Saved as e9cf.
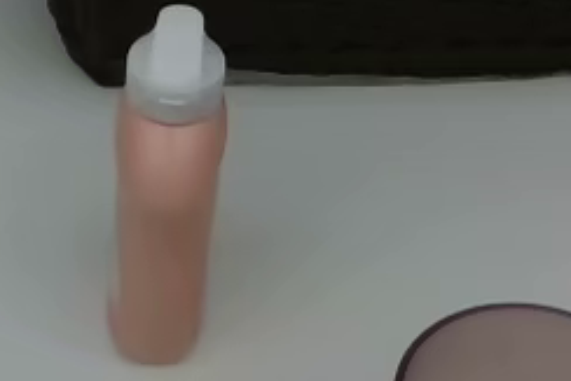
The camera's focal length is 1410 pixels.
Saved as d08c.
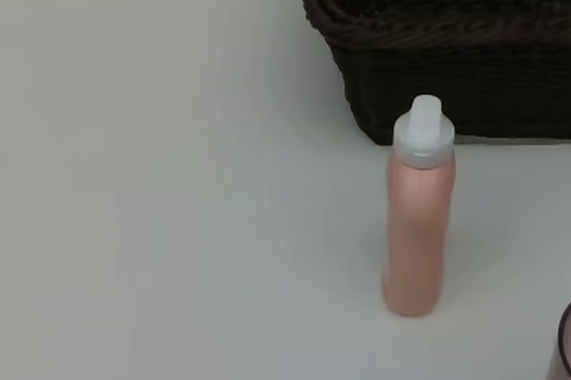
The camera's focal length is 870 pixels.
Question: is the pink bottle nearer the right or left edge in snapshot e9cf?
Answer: left

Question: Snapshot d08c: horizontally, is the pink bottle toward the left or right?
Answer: right

